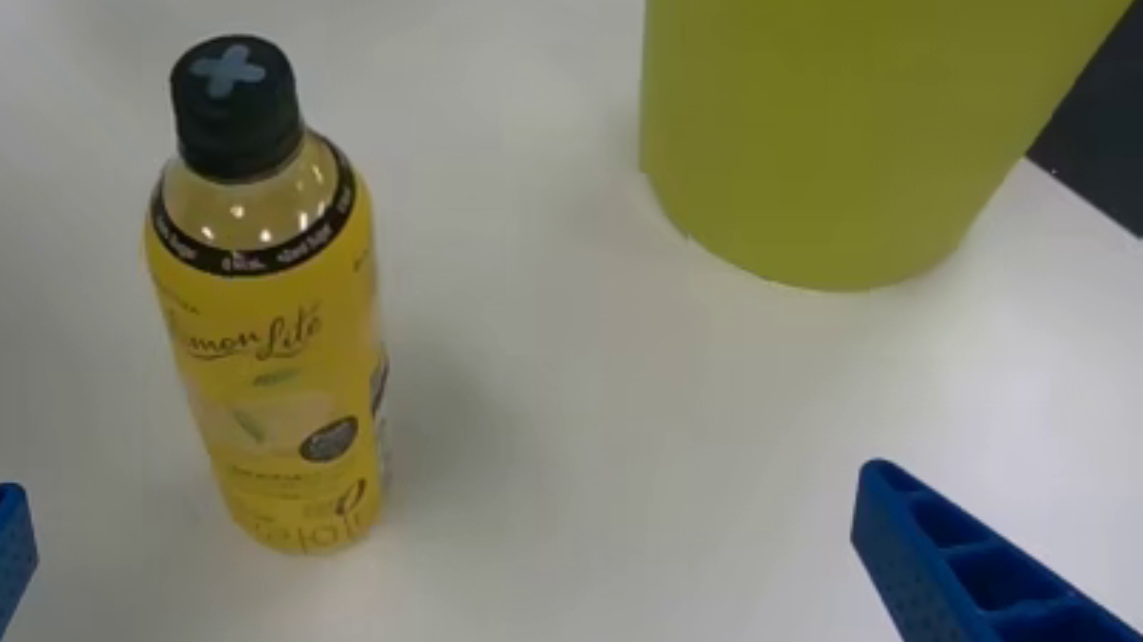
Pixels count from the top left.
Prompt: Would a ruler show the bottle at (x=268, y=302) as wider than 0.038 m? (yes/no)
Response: yes

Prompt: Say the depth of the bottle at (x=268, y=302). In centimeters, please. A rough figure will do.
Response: The camera is 29 cm from the bottle at (x=268, y=302).

